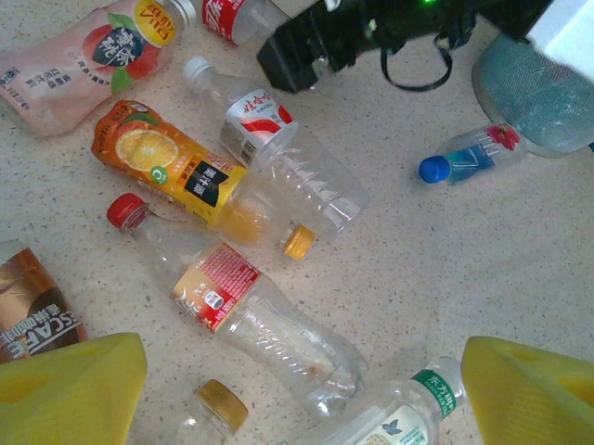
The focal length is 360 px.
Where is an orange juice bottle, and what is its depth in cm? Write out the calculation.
Pixel: (186, 176)
Opposite edges: (101, 119), (309, 248)
Size in pixels = sqrt((309 - 101)**2 + (248 - 119)**2) = 245 px
Physical size ~ 20.2 cm
Depth = focal length * physical size / size in pixels = 360 * 20.2 / 245 = 29.7 cm
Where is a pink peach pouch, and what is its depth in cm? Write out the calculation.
Pixel: (83, 56)
Opposite edges: (10, 104), (174, 27)
Size in pixels = sqrt((174 - 10)**2 + (104 - 27)**2) = 181 px
Physical size ~ 16.4 cm
Depth = focal length * physical size / size in pixels = 360 * 16.4 / 181 = 32.6 cm
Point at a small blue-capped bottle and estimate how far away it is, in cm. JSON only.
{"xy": [464, 159], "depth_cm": 42.1}
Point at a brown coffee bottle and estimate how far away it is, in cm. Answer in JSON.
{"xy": [32, 311], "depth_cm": 23.0}
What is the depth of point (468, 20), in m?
0.27
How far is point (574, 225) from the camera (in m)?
0.51
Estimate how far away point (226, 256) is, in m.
0.28
